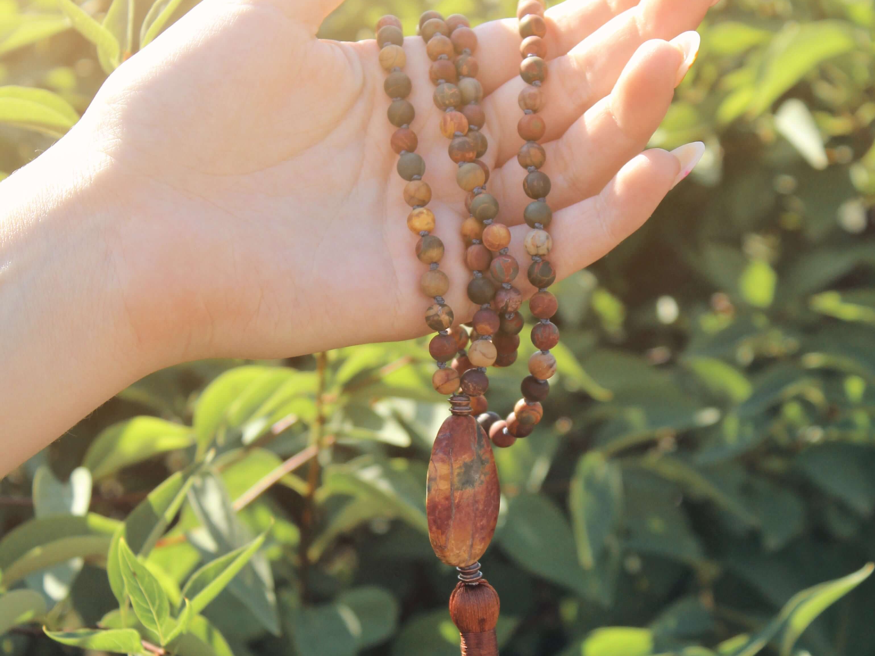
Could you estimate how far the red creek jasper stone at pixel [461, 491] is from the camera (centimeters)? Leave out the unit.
43.5

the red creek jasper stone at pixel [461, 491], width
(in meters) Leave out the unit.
0.020

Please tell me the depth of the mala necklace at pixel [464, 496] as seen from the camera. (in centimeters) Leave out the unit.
43.5

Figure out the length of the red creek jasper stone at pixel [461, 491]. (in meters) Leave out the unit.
0.042

